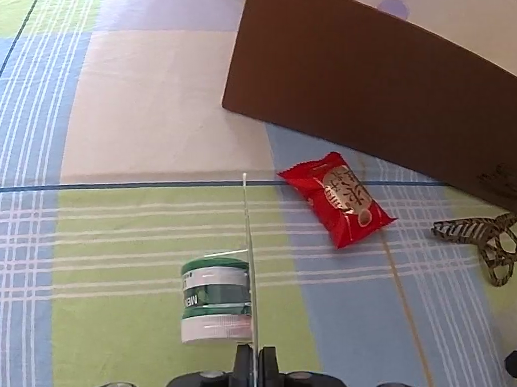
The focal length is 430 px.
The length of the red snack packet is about 0.066 metres.
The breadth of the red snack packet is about 0.038 metres.
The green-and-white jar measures 0.023 metres across.
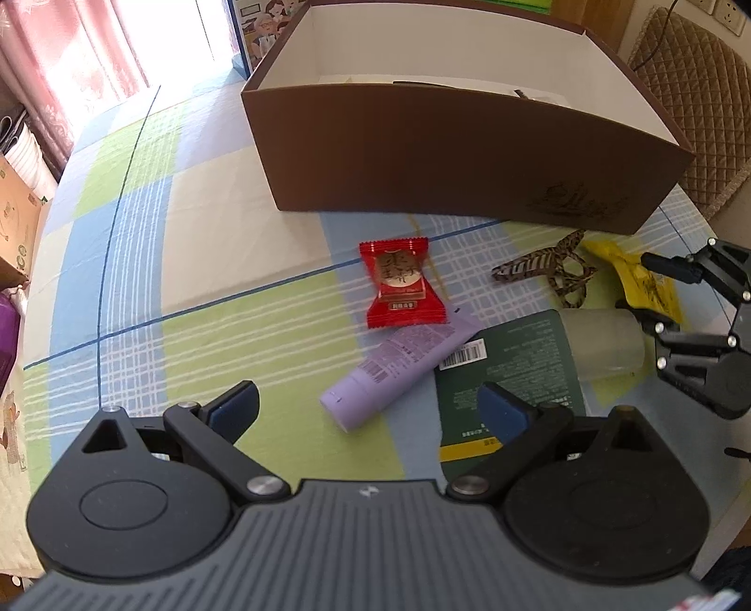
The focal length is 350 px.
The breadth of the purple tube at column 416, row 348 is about 0.031 metres.
